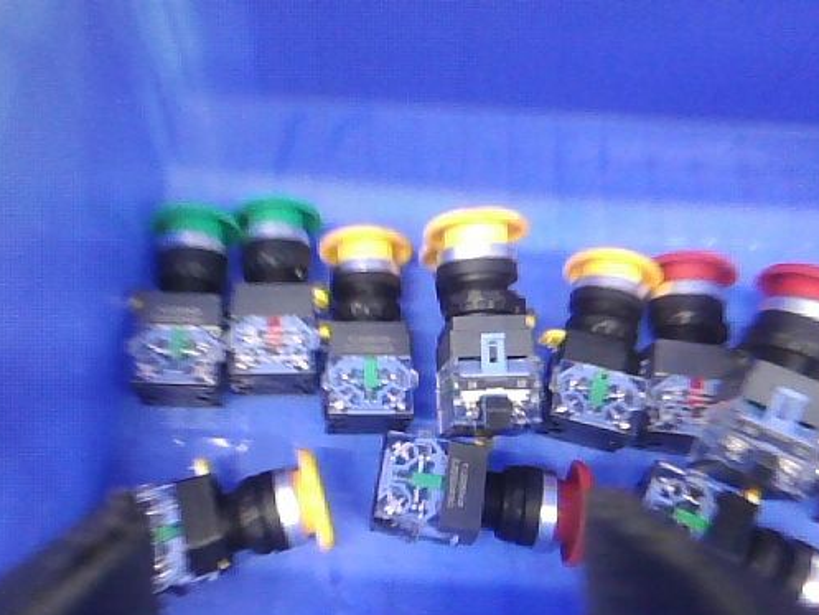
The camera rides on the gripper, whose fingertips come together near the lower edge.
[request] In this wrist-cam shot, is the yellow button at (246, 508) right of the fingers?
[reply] nope
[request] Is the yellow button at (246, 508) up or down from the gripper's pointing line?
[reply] down
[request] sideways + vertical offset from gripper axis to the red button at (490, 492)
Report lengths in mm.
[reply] 47 mm right, then 69 mm down
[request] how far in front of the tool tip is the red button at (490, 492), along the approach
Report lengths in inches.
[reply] approximately 6 in
